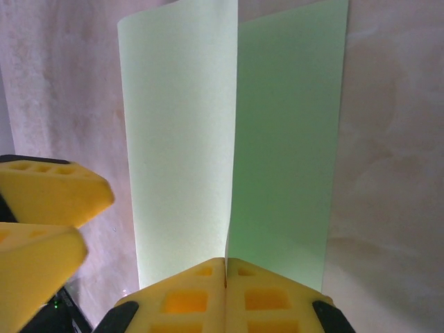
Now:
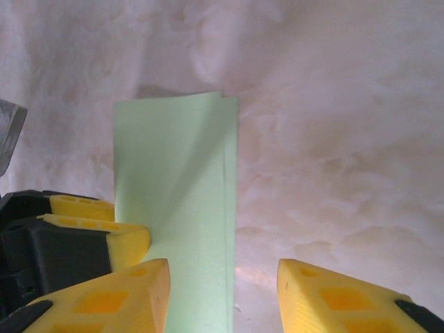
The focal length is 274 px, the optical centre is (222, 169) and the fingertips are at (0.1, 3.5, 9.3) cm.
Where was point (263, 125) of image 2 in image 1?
[410, 52]
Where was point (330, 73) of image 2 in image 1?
out of view
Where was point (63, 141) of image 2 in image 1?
[86, 92]
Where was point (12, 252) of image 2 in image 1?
out of view
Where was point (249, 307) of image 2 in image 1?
out of view
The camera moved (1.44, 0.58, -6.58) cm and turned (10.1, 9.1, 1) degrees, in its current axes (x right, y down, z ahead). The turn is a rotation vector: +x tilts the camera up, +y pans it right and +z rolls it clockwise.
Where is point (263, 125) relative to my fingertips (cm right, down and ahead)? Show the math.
Match in image 1: (410, 52)
Lens distortion: small
Without the rotation = (410, 52) rotated by (-10.1, -9.1, -1) degrees = (343, 110)
Disparity in x = 343 - 263 = 80 px
Pixels from centre = 343 - 222 = 121 px
Depth = (focal length * move right - pixels from centre * move ahead) / disparity = (274 * 1.44 - 121 * (-6.58)) / 80 = (394.56 - (-796.18)) / 80 = 1190.74 / 80 = 14.9 cm
Right of the camera = (x - centre x) * depth / focal length = (263 - 222) * 14.9 / 274 = 2.2 cm
Down from the camera = (y - centre y) * depth / focal length = (125 - 169) * 14.9 / 274 = -2.4 cm
From the fingertips = (right, down, depth) - fingertips = (2.2, -2.4, 14.9) - (0.1, 3.5, 9.3) = (2.1, -5.9, 5.6) cm
If I closed now, would that point be between the fingertips? no
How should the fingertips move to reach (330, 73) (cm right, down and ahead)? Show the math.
Match in image 1: out of view, so can't triangulate
Depth by eye: about 12.6 cm
Right of the camera = (x - centre x) * depth / focal length = (330 - 222) * 12.6 / 274 = 5.0 cm
Down from the camera = (y - centre y) * depth / focal length = (73 - 169) * 12.6 / 274 = -4.4 cm
From the fingertips = (right, down, depth) - fingertips = (5.0, -4.4, 12.6) - (0.1, 3.5, 9.3) = (4.9, -7.9, 3.3) cm
If I closed now, would that point be between the fingertips? no
